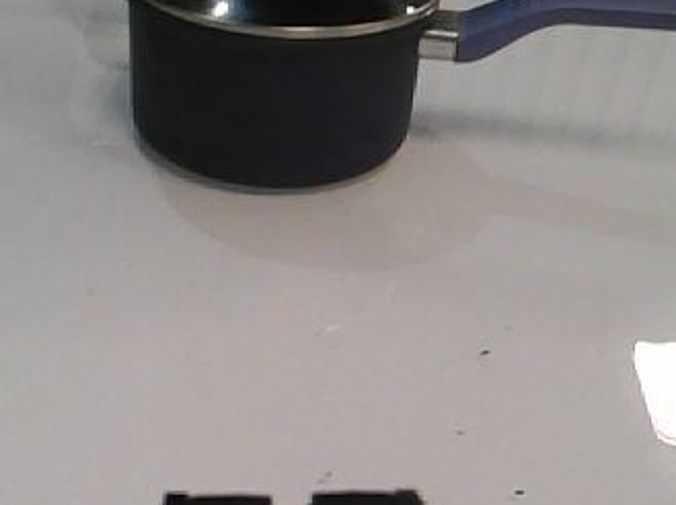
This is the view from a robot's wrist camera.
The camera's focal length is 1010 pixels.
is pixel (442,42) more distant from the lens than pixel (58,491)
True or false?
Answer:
true
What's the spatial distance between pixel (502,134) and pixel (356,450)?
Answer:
around 28.8 cm
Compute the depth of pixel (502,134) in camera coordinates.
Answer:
around 60.9 cm
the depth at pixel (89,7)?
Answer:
around 68.9 cm
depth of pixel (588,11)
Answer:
around 52.6 cm
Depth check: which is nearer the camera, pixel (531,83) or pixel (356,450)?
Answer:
pixel (356,450)
